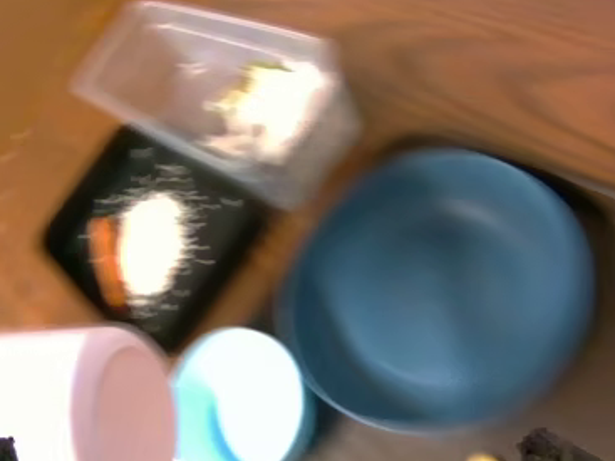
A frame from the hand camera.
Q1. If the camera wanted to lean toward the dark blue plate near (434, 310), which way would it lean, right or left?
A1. right

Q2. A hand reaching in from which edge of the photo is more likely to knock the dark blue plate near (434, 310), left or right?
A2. right

